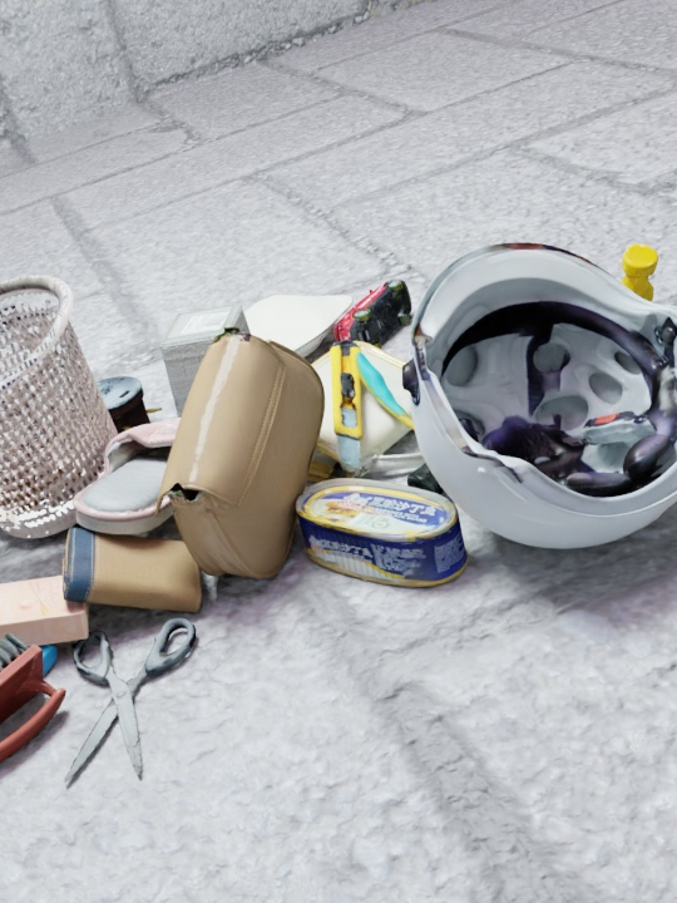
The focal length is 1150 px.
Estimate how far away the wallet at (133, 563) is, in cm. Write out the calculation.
Edges: (63, 566), (202, 583)
Actual size parallel to the image plane ≈ 11.9 cm
Size in pixels = √((202 - 63)² + (583 - 566)²) = 140 px
Depth = focal length × actual size / size in pixels = 1150 × 11.9 / 140 = 97.8 cm
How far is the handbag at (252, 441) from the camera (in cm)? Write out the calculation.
Edges: (269, 341), (211, 574)
Actual size parallel to the image plane ≈ 20.5 cm
Size in pixels = √((269 - 211)² + (574 - 341)²) = 240 px
Depth = focal length × actual size / size in pixels = 1150 × 20.5 / 240 = 98.2 cm
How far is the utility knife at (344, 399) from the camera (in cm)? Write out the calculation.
Edges: (345, 342), (349, 473)
Actual size parallel to the image plane ≈ 12.2 cm
Size in pixels = √((349 - 345)² + (473 - 342)²) = 131 px
Depth = focal length × actual size / size in pixels = 1150 × 12.2 / 131 = 107.1 cm
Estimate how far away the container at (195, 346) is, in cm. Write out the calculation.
Edges: (240, 307), (170, 391)
Actual size parallel to the image plane ≈ 11.7 cm
Size in pixels = √((240 - 170)² + (391 - 307)²) = 109 px
Depth = focal length × actual size / size in pixels = 1150 × 11.7 / 109 = 123.4 cm
